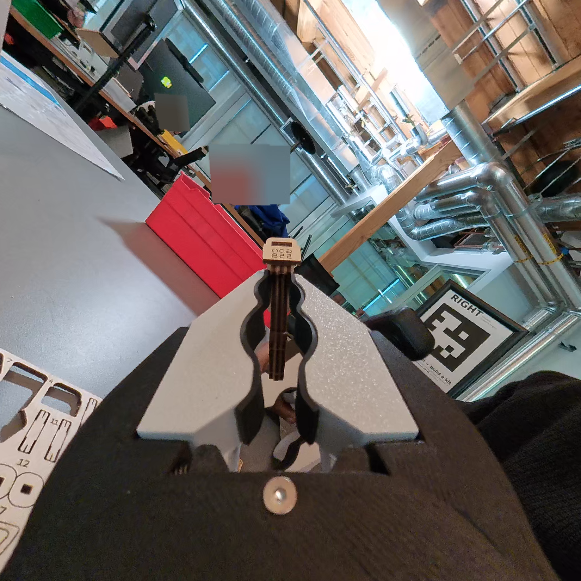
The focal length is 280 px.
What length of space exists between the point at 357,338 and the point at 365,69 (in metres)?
5.07

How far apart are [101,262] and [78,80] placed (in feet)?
9.07

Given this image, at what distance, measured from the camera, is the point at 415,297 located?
4357mm

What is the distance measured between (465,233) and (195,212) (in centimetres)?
432.6

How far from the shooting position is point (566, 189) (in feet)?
8.65

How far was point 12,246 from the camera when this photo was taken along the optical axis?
0.19 m

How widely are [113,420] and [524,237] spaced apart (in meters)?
3.16

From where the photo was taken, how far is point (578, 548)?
20.1cm

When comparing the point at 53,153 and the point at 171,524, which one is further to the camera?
the point at 53,153

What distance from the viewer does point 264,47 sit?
4669 millimetres

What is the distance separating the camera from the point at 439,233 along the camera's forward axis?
3.76 meters

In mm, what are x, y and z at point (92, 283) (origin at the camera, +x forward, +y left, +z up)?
(234, 166, 5)

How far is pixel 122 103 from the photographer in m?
2.57

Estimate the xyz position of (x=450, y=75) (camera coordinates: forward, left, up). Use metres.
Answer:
(2.322, -1.247, 1.667)

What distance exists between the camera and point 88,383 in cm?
16.0

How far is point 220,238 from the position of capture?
0.47 metres

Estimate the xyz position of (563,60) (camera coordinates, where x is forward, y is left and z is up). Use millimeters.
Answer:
(2303, -2088, 1751)

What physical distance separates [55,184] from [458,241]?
4.58 m

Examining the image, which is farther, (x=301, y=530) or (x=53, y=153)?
(x=53, y=153)

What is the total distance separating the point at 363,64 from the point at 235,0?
2.10 meters

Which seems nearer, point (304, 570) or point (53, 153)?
point (304, 570)
